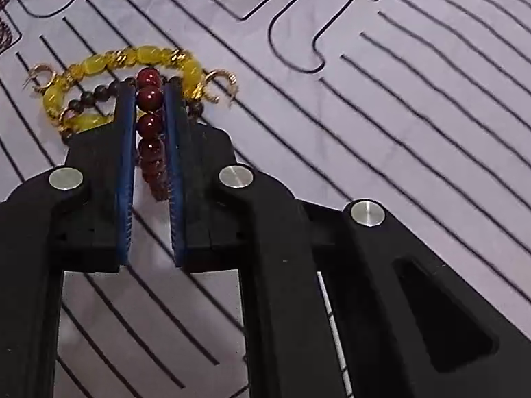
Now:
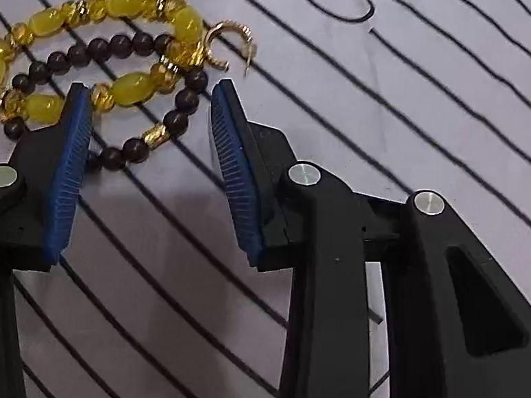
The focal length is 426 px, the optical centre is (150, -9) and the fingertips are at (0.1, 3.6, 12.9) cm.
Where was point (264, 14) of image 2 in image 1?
[245, 66]
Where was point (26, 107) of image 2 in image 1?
[77, 122]
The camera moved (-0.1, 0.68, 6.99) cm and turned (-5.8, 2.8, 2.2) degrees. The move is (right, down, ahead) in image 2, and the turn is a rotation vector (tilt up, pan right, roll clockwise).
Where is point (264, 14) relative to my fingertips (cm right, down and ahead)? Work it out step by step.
In image 1: (245, 66)
Lens distortion: small
With the camera's turn undone = (245, 66) rotated by (5.8, -2.8, -2.2) degrees = (224, 18)
Parallax in x = 224 − 264 = -40 px
Pixels from centre = 224 − 150 = 74 px
Depth = (focal length × move right − pixels from centre × move ahead) / parallax = (426 × (-0.1) − 74 × 6.99) / (-40) = (-42.6 − 517.26) / (-40) = -559.86 / (-40) = 14.0 cm
Right of the camera = (x − centre x) × depth / focal length = (264 − 150) × 14.0 / 426 = 3.7 cm
Down from the camera = (y − centre y) × depth / focal length = (14 − (-9)) × 14.0 / 426 = 0.8 cm
Offset = (right, down, depth) − fingertips = (3.7, 0.8, 14.0) − (0.1, 3.6, 12.9) = (3.6, -2.8, 1.1) cm
Between the fingers? no
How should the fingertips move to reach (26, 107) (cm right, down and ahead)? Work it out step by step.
In image 1: (77, 122)
Lens distortion: too large to triangulate
Depth ≈ 14.5 cm
Right of the camera ≈ -4.5 cm
Down from the camera ≈ 4.2 cm
Offset = (right, down, depth) − fingertips = (-4.5, 4.2, 14.5) − (0.1, 3.6, 12.9) = (-4.6, 0.6, 1.6) cm
Between the fingers? maybe
